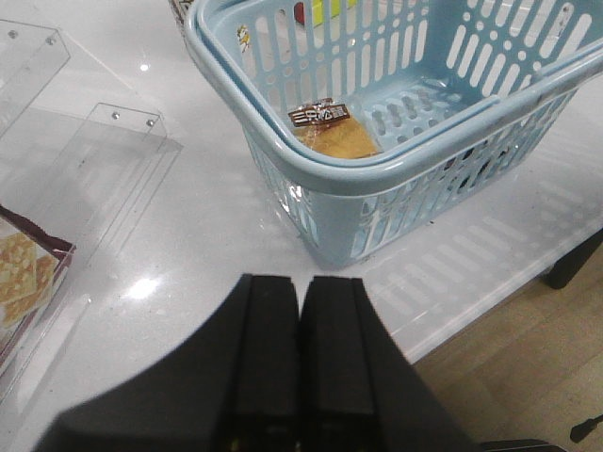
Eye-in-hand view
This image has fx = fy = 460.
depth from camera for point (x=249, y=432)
2.8 inches
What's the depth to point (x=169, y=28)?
25.7 inches
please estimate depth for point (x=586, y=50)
12.2 inches
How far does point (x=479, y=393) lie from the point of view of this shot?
43.8 inches
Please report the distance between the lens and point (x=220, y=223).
18.4 inches
